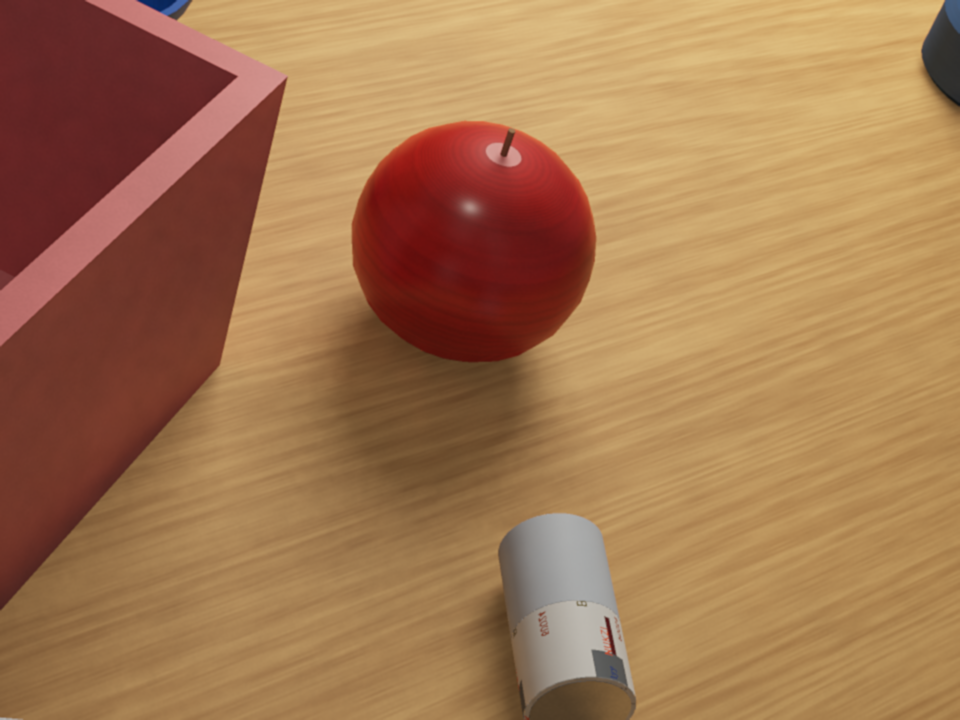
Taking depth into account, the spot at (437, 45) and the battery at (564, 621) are 0.331 m apart.
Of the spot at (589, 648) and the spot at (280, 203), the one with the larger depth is the spot at (280, 203).
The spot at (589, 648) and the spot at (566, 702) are 0.017 m apart.
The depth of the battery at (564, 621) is 0.535 m.
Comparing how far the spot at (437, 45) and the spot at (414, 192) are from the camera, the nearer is the spot at (414, 192).
